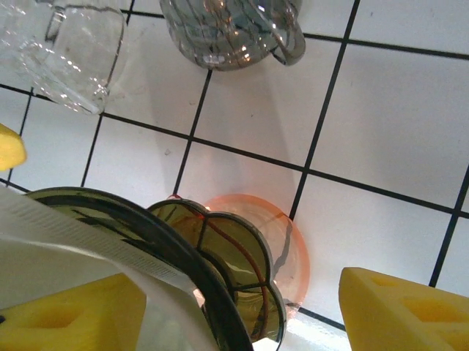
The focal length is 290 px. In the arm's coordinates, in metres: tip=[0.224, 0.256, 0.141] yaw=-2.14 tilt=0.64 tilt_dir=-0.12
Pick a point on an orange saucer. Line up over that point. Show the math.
Orange saucer: pixel (297, 256)
Going straight down, the gripper lands at: (240, 285)
Gap right in the picture ≈ 0.003 m
Gap up in the picture ≈ -0.011 m (measured in the arm's xy plane; from this camera angle, the point appears above the landing spot)
Picture right, in the arm's axes = (cos(yaw), sin(yaw)) = (cos(-2.14), sin(-2.14)) = (-0.539, -0.842)
Picture up, in the arm's axes = (-sin(yaw), cos(yaw)) = (0.842, -0.539)
Move = gap right × picture right + gap up × picture up = 0.003 × (-0.539, -0.842) + (-0.011) × (0.842, -0.539) = (-0.011, 0.003) m
Target = tip + move = (0.224, 0.256) + (-0.011, 0.003) = (0.213, 0.259) m
Length of the move = √((-0.011)² + 0.003²) = 0.011 m
Lined up to begin with (within 0.02 m)? 0.011 < 0.02, so yes
